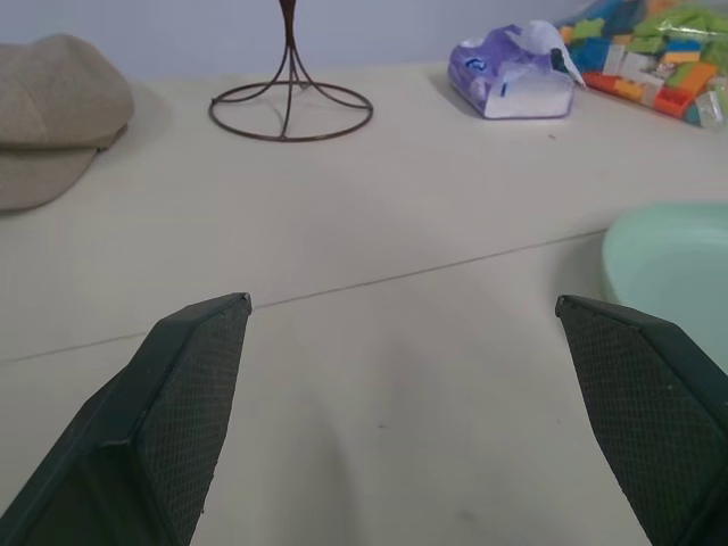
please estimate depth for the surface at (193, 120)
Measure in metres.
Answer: about 0.41 metres
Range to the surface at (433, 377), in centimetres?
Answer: about 20 centimetres
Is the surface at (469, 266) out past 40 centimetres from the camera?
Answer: no
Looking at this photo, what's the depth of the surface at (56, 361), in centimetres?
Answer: about 20 centimetres
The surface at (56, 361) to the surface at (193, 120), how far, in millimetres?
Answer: about 281 millimetres
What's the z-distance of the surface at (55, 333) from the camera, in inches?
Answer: about 8 inches
